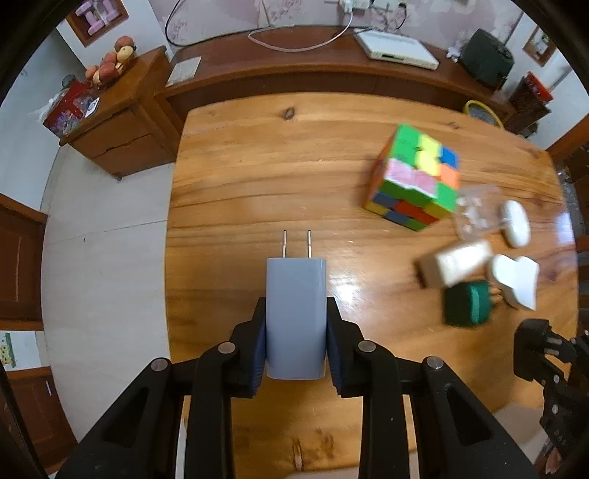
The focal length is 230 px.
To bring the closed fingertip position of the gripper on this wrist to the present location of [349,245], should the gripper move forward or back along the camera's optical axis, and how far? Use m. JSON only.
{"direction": "forward", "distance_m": 0.043}

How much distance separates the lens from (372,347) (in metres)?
0.074

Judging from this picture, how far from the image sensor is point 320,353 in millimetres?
89

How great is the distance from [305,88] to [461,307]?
894mm

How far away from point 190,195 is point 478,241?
0.788ft

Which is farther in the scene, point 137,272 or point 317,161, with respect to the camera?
point 137,272

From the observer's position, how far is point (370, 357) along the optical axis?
0.069 metres

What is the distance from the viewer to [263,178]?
0.186m

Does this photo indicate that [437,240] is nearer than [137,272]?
Yes

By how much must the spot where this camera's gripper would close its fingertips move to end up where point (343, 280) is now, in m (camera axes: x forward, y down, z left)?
(0.037, -0.009, -0.037)

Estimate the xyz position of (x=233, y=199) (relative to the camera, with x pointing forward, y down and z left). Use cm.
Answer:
(18.2, -4.0, 5.1)

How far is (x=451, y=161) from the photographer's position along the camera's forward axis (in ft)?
0.423

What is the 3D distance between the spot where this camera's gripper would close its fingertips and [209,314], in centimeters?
7.7

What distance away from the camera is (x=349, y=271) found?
0.555 ft

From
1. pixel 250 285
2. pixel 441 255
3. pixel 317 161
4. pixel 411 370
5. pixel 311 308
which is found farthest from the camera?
pixel 317 161

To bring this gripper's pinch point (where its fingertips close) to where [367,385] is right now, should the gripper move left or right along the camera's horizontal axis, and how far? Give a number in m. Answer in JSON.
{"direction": "right", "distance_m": 0.023}

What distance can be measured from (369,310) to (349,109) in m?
0.197

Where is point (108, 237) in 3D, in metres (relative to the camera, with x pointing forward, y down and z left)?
(0.872, -0.049, 0.962)

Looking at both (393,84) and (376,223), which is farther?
(393,84)

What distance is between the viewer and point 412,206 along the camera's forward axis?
0.141 metres

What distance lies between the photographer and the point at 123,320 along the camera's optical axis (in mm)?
790

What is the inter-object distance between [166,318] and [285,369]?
0.132 meters

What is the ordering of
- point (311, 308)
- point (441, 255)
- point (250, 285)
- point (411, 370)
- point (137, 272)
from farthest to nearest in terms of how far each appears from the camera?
point (137, 272) > point (250, 285) > point (441, 255) > point (311, 308) > point (411, 370)

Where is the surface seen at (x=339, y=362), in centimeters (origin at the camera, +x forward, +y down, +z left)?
(7.1, 4.0, -1.5)

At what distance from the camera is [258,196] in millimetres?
182

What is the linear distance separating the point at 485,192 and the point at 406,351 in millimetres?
195

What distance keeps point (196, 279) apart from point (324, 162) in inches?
5.76
